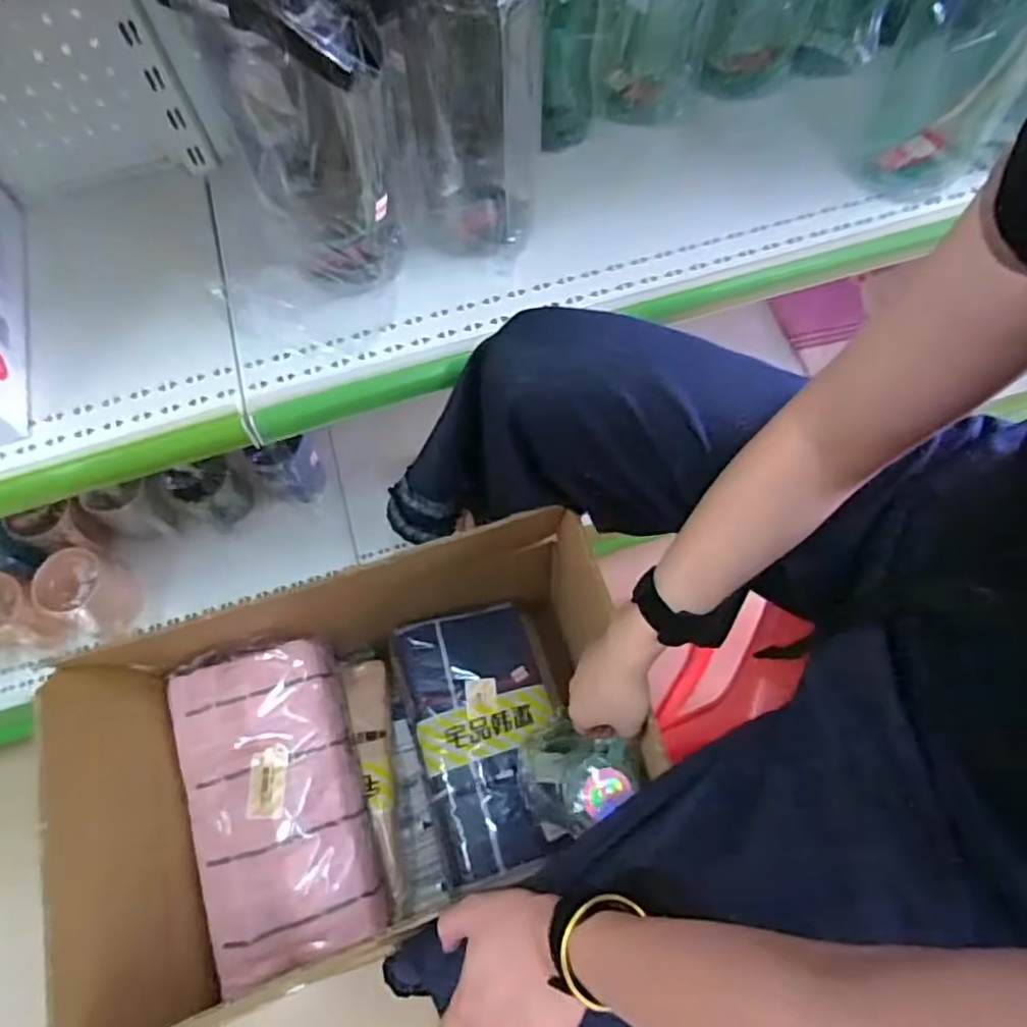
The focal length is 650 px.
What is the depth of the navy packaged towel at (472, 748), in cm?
86.0
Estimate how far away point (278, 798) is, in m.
0.70
